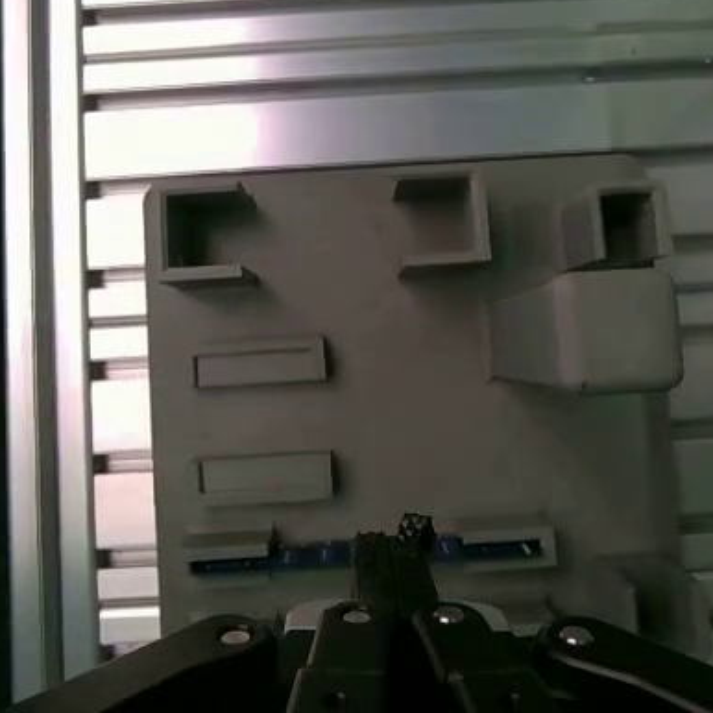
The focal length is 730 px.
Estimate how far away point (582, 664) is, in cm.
10.0
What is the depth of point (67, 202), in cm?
32.3
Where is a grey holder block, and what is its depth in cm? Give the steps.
Location: (590, 333)
Edge pixels: (582, 273), (587, 391)
Apparent size = sqrt((587 - 582)^2 + (391 - 273)^2) = 118 px
Real size ≈ 2.8 cm
Depth = focal length * real size / apparent size = 730 * 2.8 / 118 = 17.3 cm
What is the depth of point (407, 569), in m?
0.14
